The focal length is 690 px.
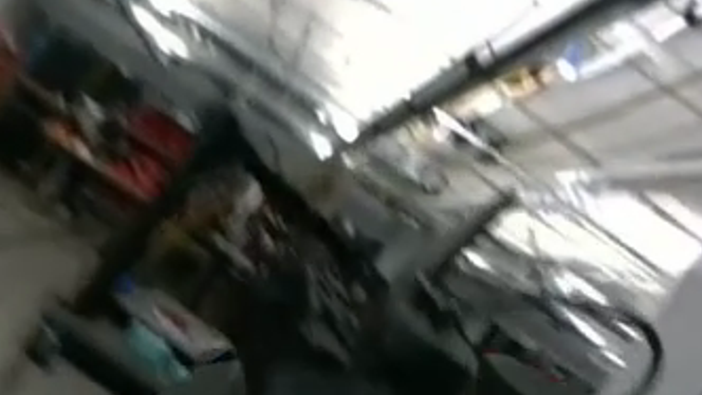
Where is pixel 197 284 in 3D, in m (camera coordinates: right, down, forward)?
(-0.824, 0.464, 3.589)

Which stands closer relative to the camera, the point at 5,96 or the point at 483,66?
the point at 483,66

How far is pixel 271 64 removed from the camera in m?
5.378

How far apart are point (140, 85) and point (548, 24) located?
3.662 metres

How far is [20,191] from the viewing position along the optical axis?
5.118 metres

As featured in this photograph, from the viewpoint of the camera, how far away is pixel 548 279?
4901mm

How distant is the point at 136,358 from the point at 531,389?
986 mm

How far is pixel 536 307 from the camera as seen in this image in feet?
16.023

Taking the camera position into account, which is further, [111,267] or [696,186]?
[696,186]

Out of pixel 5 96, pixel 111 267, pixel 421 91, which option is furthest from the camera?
pixel 5 96

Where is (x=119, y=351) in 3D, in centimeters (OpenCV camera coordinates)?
(-34.5, 22.8, 97.8)

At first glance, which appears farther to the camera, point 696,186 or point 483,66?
point 696,186

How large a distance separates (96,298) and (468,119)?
4223 millimetres

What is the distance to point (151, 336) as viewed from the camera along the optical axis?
1.040 meters

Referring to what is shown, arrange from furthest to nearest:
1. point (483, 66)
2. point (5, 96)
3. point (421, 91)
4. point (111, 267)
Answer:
point (5, 96)
point (421, 91)
point (483, 66)
point (111, 267)

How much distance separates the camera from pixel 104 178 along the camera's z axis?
17.294 ft

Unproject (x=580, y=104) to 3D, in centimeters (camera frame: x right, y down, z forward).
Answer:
(131.8, -52.9, 413.2)

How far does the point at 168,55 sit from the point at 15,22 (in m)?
1.109

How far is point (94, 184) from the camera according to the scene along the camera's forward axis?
5.271 metres

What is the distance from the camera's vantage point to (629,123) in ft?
13.269

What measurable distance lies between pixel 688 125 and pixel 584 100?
58.6cm

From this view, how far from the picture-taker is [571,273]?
4798 millimetres

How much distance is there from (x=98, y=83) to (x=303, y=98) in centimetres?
157.1
